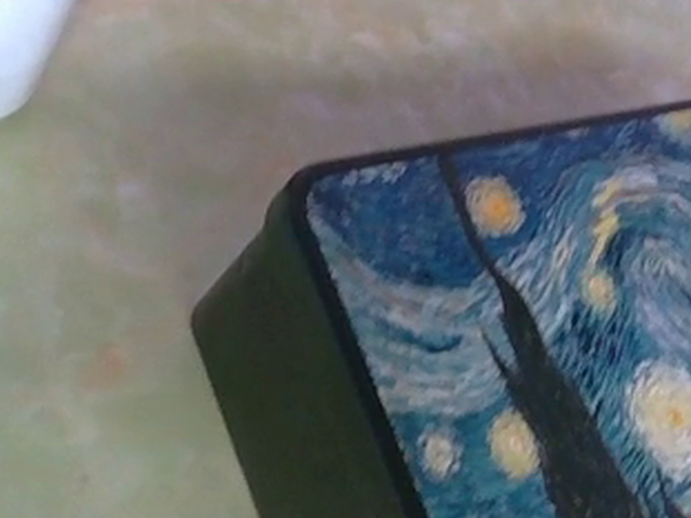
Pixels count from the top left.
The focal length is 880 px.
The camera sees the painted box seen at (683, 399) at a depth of 23.4 centimetres.
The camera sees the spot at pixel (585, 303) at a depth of 23.2 centimetres.
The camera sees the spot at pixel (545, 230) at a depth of 23.6 centimetres.
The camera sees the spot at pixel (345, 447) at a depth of 20.3 centimetres.
